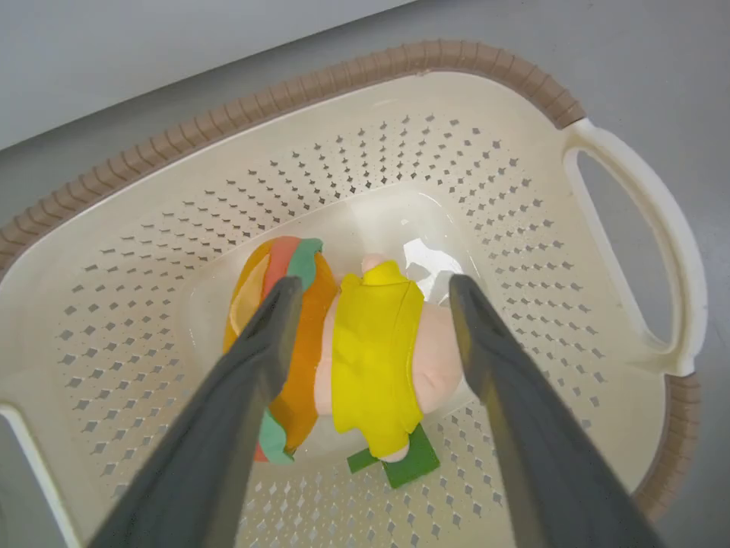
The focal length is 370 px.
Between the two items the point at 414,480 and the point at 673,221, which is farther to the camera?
the point at 414,480

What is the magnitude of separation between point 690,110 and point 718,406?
25.2cm

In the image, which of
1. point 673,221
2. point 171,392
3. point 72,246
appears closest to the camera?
point 673,221

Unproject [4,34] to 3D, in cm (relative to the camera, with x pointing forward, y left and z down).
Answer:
(20.1, 20.2, -13.4)

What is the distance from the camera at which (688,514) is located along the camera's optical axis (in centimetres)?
29.0

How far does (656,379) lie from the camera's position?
17.0 cm

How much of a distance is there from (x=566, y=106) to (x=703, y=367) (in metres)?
0.281

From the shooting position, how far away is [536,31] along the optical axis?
301mm

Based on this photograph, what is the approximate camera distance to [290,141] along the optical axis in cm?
19.5

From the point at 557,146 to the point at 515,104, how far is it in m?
0.028

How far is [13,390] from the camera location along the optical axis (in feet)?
0.562

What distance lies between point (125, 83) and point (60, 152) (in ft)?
0.316

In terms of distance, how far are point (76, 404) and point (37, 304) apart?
0.055 meters

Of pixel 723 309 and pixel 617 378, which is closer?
pixel 617 378

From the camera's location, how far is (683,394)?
15.8 cm

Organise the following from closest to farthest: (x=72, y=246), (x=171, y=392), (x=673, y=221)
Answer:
1. (x=673, y=221)
2. (x=72, y=246)
3. (x=171, y=392)

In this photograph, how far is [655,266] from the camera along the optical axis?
0.961 ft

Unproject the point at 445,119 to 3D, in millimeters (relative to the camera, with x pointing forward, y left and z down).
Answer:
(202, -44, -86)

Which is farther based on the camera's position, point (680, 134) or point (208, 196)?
point (680, 134)

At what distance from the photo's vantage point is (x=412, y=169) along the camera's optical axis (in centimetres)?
26.3

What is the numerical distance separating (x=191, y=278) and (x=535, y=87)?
0.246 meters

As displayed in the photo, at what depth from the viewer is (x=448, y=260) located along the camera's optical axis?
0.295m

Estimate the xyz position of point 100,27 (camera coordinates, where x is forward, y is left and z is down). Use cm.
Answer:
(22.0, 15.9, -14.9)
